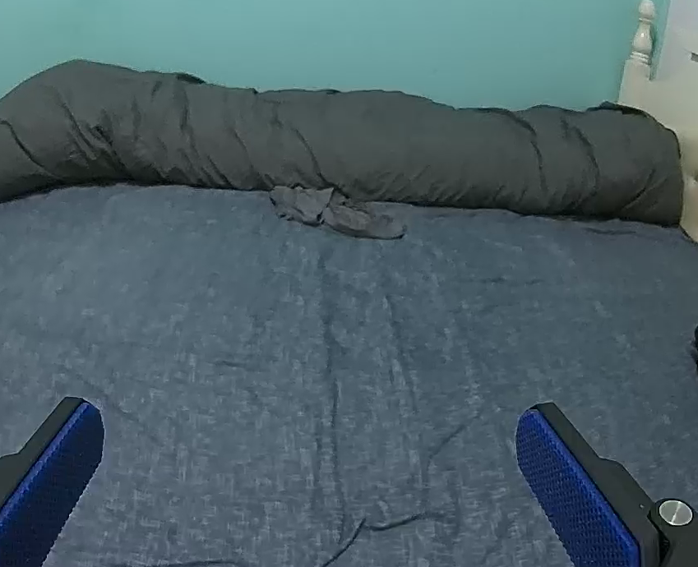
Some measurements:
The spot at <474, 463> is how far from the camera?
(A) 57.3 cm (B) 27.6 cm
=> (A) 57.3 cm
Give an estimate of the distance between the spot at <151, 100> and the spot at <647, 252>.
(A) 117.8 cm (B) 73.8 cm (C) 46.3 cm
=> (A) 117.8 cm
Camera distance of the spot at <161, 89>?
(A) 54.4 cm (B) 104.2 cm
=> (B) 104.2 cm
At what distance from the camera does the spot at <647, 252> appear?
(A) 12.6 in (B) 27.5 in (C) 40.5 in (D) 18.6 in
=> (C) 40.5 in
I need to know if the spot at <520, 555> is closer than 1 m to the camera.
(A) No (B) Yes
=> (B) Yes
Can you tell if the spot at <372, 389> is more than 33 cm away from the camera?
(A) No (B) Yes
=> (B) Yes
